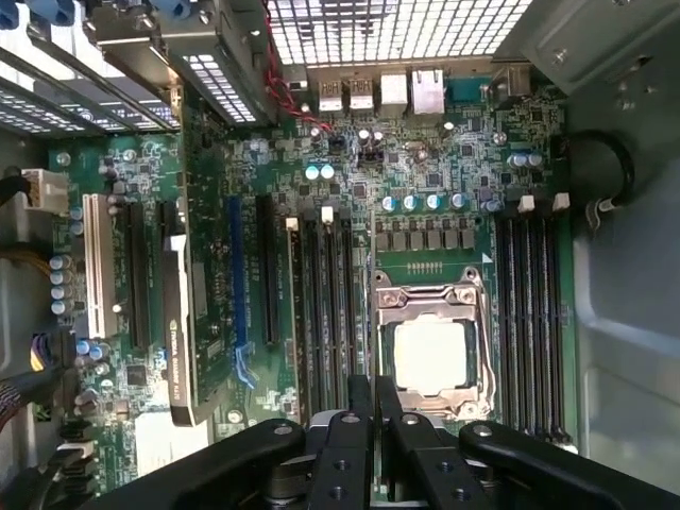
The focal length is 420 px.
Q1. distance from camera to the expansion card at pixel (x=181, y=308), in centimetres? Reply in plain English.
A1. The expansion card at pixel (x=181, y=308) appears at a camera distance of 19.0 centimetres.

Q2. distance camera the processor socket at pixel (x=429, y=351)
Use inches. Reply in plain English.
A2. The processor socket at pixel (x=429, y=351) lies at roughly 9.9 inches from the camera.

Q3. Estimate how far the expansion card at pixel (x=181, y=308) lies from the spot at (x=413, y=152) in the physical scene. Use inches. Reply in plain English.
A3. The expansion card at pixel (x=181, y=308) lies at a distance from the spot at (x=413, y=152) of about 6.3 inches.

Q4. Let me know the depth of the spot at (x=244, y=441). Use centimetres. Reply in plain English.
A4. The spot at (x=244, y=441) has a depth from the camera of 9.4 centimetres.

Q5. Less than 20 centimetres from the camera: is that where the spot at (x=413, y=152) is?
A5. no

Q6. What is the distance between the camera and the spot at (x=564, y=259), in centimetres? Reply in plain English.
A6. Relative to the camera, the spot at (x=564, y=259) sits at a depth of 25.4 centimetres.

